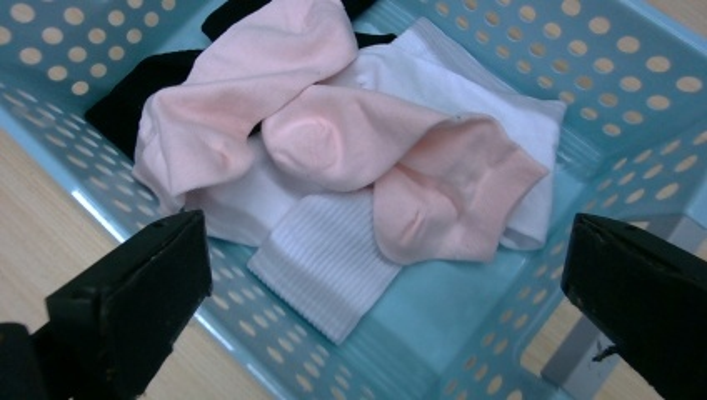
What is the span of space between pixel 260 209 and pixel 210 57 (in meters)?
0.093

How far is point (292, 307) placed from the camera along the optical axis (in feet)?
0.662

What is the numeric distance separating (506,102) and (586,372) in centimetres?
14.4

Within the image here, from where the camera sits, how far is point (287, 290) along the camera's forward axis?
197 millimetres

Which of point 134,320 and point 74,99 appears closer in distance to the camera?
point 134,320

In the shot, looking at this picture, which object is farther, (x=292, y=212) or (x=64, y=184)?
(x=292, y=212)

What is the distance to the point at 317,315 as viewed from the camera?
7.69 inches

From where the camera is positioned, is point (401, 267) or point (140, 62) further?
point (140, 62)

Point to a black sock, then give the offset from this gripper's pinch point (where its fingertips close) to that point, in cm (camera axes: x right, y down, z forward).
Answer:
(125, 94), offset (-15.2, -7.3, 11.4)

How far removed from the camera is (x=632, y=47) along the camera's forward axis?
6.25 inches

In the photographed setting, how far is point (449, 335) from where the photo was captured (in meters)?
0.201

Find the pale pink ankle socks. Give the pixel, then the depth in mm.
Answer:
(350, 140), 183 mm

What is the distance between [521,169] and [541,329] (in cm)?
7.5

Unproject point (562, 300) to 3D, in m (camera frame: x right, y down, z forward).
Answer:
(0.089, 0.043, 0.153)

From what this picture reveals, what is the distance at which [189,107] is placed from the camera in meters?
0.190

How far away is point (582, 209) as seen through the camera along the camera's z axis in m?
0.197

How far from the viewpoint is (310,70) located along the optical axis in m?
0.192

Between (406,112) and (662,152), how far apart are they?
0.401 feet

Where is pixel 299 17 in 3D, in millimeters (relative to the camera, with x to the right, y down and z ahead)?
(-32, -109, 216)
